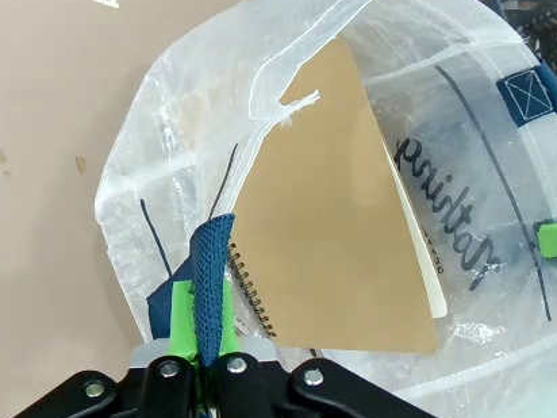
deeper of the surface at column 100, row 334 and the surface at column 152, row 398: The surface at column 100, row 334
nearest to cam (the surface at column 208, row 299|the surface at column 114, row 323): The surface at column 208, row 299
spatial distance the surface at column 114, row 323 to the surface at column 33, row 108: 17.4 cm
the surface at column 19, row 209 distance from viewpoint: 32.0 cm
the surface at column 33, row 108 observed depth: 32.9 cm
